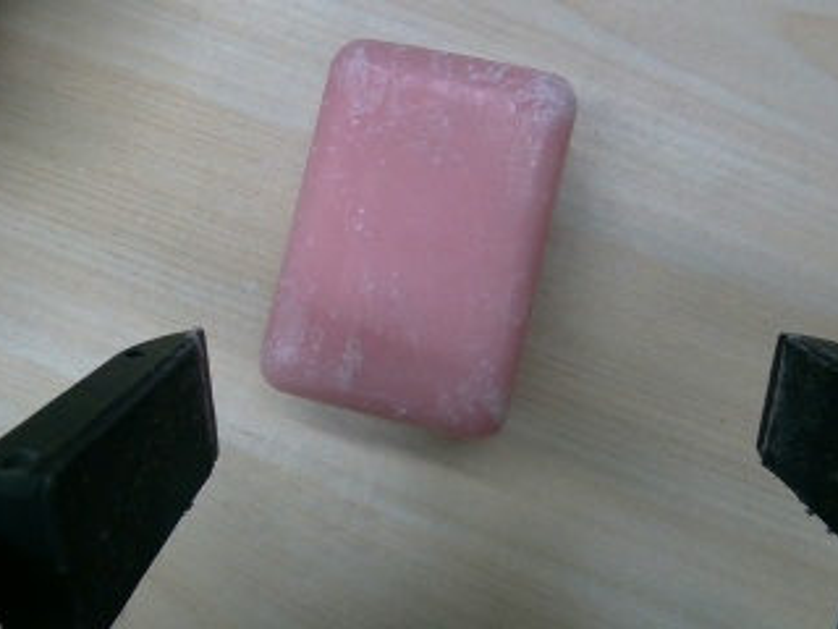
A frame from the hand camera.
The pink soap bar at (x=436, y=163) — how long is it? 7.4 cm.
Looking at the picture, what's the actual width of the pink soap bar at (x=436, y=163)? 5.1 cm.
